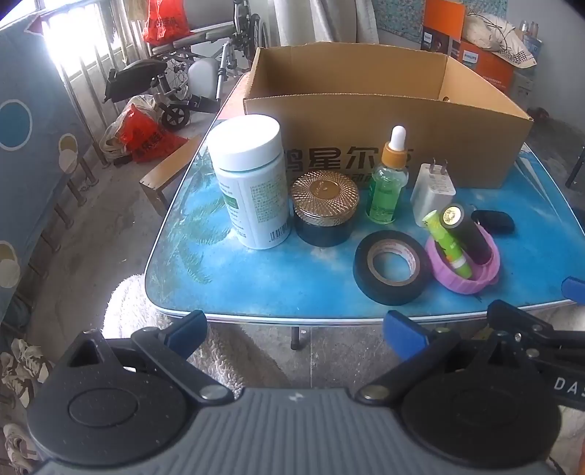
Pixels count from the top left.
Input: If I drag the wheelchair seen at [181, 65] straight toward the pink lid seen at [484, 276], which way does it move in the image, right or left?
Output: right
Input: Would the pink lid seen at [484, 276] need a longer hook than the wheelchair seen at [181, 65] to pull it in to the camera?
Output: no
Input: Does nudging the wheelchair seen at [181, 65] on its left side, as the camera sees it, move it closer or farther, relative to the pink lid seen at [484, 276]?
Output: closer
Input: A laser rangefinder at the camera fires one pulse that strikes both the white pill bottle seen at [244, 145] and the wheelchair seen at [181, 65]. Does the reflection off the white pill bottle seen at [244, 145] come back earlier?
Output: yes
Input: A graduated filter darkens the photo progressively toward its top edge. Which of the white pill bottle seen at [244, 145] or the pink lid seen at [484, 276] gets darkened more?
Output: the white pill bottle
